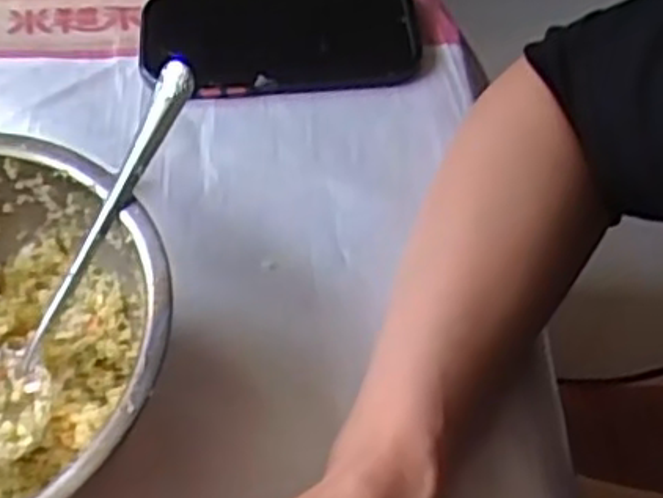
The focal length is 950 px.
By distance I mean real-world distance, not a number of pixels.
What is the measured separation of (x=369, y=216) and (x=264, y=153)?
0.215 feet

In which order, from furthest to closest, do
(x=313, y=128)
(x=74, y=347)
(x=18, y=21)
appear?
(x=18, y=21) > (x=313, y=128) > (x=74, y=347)

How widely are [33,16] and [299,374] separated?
29.4 cm

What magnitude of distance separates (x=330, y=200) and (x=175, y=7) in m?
0.167

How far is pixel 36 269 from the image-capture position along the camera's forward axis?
0.418m

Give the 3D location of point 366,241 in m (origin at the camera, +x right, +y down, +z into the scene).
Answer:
(0.017, -0.004, 0.462)

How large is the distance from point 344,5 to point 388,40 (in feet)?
0.136

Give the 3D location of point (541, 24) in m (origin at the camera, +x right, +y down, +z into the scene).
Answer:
(0.453, -0.486, 2.044)

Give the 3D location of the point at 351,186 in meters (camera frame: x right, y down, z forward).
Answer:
(0.010, -0.032, 0.486)

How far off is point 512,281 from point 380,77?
0.179m

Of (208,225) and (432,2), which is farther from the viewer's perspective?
(432,2)

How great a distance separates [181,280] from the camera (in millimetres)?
432

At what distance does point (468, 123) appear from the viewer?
44.0 centimetres

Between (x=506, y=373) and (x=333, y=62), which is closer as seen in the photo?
(x=506, y=373)

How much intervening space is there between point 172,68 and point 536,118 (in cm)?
16.4

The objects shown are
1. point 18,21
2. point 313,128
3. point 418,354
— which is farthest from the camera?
point 18,21

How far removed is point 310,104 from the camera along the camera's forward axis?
20.36 inches

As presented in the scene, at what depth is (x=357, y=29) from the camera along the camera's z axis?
54.2cm

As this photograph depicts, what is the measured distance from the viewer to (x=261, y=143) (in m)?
0.497

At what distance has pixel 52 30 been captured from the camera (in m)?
0.552

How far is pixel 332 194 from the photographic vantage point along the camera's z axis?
0.481 meters

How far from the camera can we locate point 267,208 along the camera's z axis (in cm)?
46.7

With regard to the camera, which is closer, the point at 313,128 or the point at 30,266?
the point at 30,266
